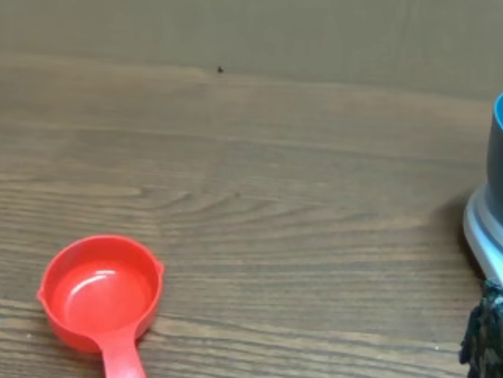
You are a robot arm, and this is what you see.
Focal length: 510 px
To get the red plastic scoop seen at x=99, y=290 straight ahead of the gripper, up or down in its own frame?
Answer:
down
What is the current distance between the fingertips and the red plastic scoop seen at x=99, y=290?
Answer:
8.6 in
